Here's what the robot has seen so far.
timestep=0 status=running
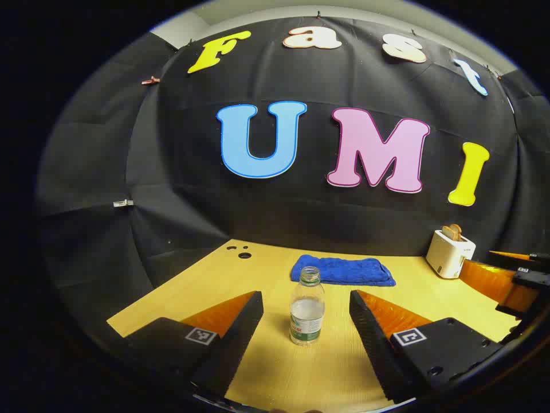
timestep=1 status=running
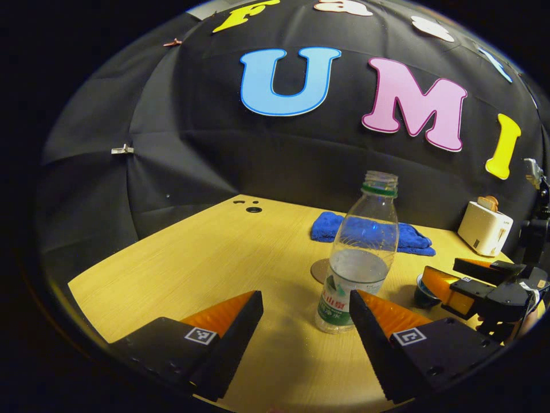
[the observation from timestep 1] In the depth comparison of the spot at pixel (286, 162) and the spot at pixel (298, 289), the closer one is the spot at pixel (298, 289).
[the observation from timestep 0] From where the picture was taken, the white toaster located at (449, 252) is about 17.0 inches away.
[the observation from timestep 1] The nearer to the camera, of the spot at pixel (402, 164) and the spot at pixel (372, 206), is the spot at pixel (372, 206).
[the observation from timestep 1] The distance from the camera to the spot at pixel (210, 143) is 23.7 inches.
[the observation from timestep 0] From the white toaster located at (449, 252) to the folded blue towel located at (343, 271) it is 17.2 inches.
